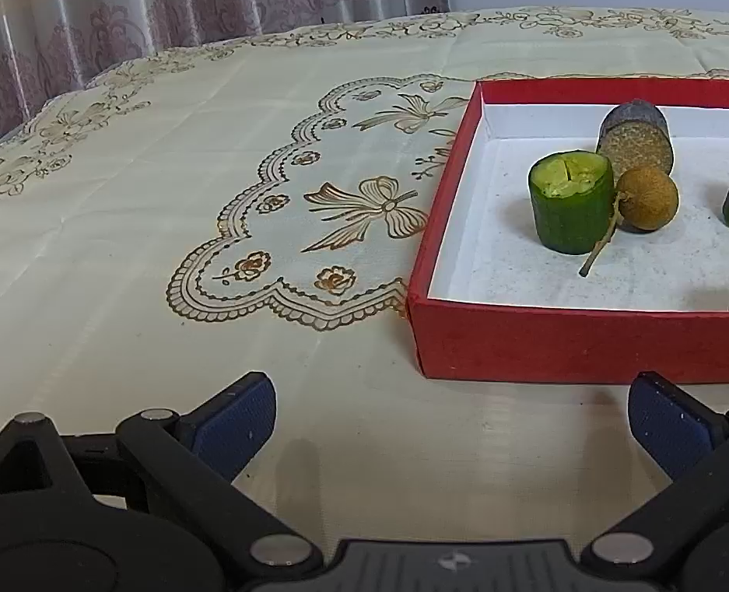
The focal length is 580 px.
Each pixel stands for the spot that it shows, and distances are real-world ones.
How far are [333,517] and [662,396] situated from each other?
91 millimetres

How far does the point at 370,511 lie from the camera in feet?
0.496

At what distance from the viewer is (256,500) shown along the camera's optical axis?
6.29 inches

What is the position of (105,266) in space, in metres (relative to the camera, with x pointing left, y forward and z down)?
(0.135, 0.281, -0.012)

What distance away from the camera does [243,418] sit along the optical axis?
0.416 ft

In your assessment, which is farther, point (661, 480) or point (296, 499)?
point (296, 499)

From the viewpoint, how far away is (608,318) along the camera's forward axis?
147 mm

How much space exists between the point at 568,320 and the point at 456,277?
7.5 centimetres

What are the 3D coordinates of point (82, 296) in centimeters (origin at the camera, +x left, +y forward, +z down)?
(13.9, 26.2, 0.3)

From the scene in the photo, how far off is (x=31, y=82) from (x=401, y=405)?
2.556ft

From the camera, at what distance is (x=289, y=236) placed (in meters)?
0.269

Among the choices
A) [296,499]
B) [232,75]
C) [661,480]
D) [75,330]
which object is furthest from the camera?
[232,75]

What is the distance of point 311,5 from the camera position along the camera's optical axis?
0.993 meters

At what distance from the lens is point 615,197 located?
0.688 feet

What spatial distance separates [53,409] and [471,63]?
1.250 ft

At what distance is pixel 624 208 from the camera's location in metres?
0.212

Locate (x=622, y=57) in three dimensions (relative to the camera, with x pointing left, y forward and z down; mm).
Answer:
(-200, 399, -187)

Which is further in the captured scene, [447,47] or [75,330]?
[447,47]

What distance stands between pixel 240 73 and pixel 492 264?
0.383m

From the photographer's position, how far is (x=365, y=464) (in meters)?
0.164

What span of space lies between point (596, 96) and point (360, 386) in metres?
0.205

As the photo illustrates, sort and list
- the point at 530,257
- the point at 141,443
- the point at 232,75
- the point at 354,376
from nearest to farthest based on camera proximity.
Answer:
the point at 141,443 < the point at 354,376 < the point at 530,257 < the point at 232,75

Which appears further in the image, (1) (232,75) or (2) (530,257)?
(1) (232,75)
